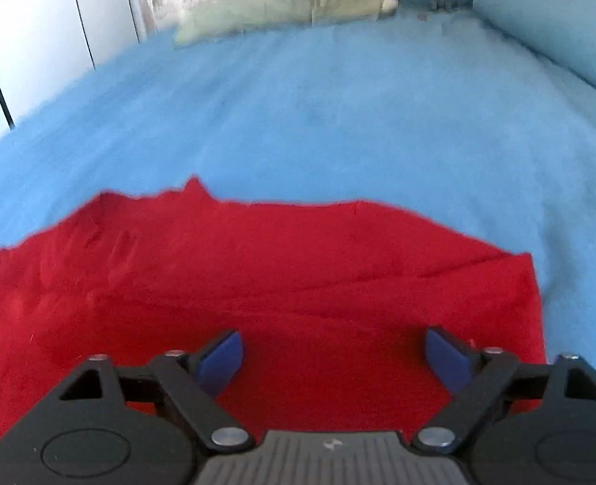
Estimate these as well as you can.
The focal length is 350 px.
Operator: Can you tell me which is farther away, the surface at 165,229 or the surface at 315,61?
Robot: The surface at 315,61
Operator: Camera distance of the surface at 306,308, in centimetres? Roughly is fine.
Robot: 13 cm
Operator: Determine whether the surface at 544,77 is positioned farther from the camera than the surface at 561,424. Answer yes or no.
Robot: Yes
